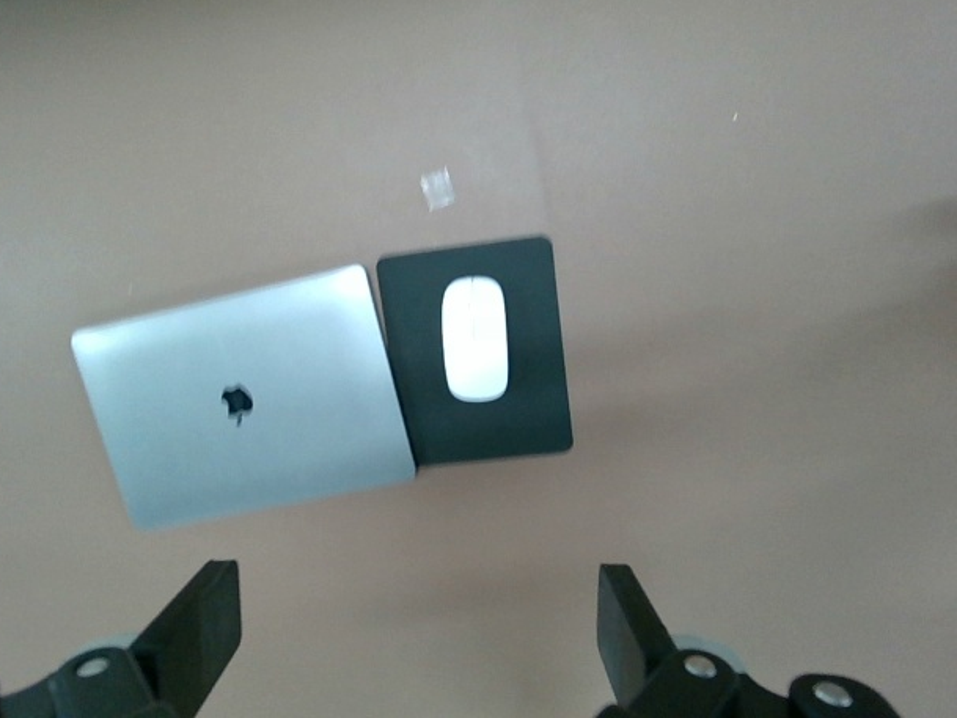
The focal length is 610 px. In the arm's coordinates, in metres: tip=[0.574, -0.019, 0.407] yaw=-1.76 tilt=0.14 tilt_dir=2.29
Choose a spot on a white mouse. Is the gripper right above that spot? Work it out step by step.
White mouse: at (473, 310)
Going straight down, the gripper lands at: (486, 326)
Gap right in the image ≈ -0.012 m
Gap up in the image ≈ 0.015 m
Image right, in the arm's axes = (cos(yaw), sin(yaw)) = (cos(-1.76), sin(-1.76)) = (-0.188, -0.982)
Image up, in the arm's axes = (-sin(yaw), cos(yaw)) = (0.982, -0.188)
Move = gap right × image right + gap up × image up = -0.012 × (-0.188, -0.982) + 0.015 × (0.982, -0.188) = (0.017, 0.009) m
New position = tip + move = (0.574, -0.019) + (0.017, 0.009) = (0.591, -0.010) m
Length of the move = √(0.017² + 0.009²) = 0.019 m
Lined up (within 0.02 m)? 0.019 < 0.02, so yes
